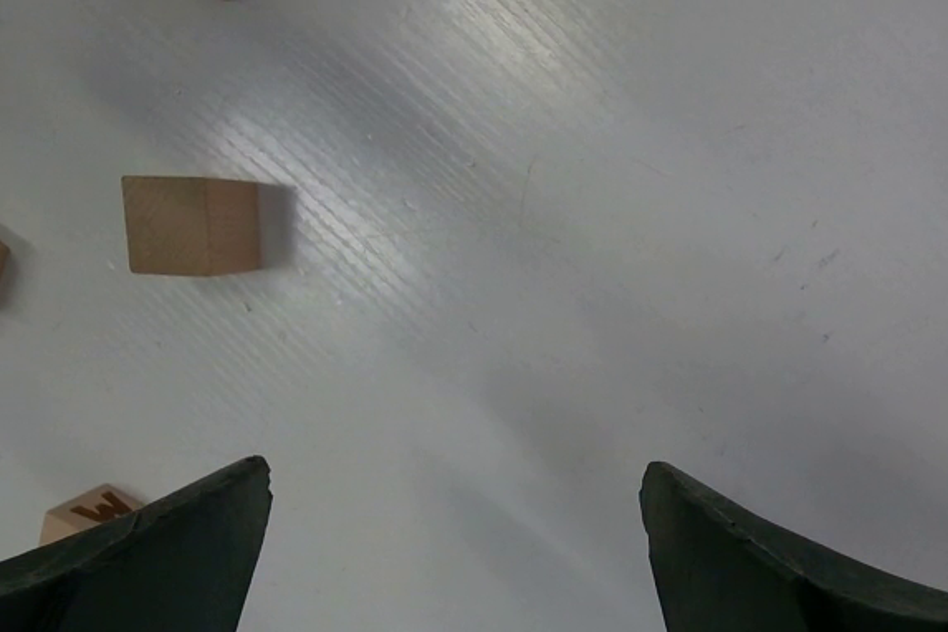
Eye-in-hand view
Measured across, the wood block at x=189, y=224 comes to 0.04 meters.
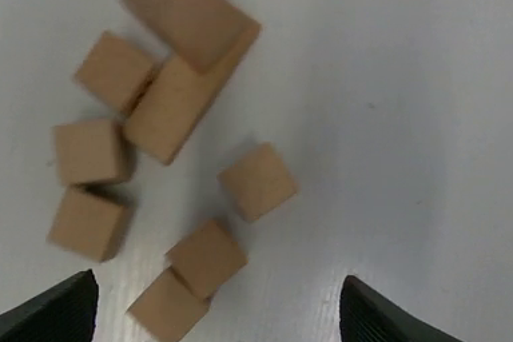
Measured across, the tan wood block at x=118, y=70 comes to 0.03 meters.
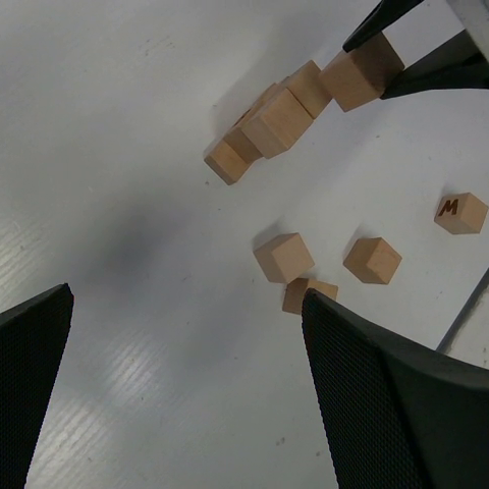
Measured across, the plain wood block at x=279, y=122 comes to 0.04 meters.
